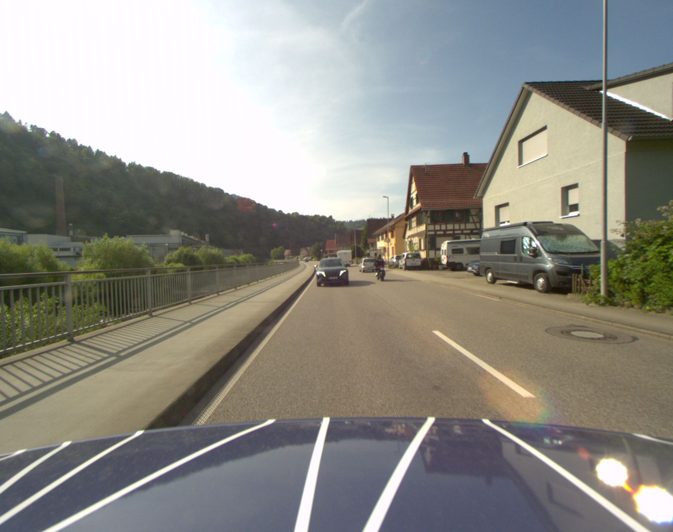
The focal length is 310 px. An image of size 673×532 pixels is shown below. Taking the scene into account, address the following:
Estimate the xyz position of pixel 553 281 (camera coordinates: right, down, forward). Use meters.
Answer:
(6.83, 0.49, 10.03)

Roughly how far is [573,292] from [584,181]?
17.1ft

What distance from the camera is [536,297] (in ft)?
34.8

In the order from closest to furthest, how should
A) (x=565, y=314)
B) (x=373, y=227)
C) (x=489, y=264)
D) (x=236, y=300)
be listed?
(x=565, y=314) → (x=236, y=300) → (x=489, y=264) → (x=373, y=227)

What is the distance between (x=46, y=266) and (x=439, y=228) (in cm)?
4457

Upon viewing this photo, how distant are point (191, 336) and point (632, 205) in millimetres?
13675

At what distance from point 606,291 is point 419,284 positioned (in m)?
9.81

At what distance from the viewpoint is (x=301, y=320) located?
338 inches

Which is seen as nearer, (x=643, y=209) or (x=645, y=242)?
(x=645, y=242)

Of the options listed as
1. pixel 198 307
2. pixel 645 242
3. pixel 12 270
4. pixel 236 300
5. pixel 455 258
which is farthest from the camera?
pixel 12 270

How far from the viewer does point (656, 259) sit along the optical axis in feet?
22.6

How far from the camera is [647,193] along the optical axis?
10.4 m

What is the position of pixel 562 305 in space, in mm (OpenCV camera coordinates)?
(6471, 1126, 9147)

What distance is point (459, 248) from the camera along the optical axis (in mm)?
26730

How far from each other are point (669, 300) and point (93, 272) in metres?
58.8

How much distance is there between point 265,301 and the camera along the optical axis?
11.4 meters

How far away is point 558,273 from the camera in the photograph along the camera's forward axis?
989 cm

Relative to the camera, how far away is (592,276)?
28.5ft

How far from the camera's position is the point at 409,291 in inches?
578

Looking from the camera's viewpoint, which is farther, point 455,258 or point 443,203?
point 443,203

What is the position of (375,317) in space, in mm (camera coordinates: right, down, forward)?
(1067, 1434, 8734)

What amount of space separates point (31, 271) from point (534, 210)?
43940mm

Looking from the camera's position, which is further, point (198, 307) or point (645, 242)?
point (198, 307)
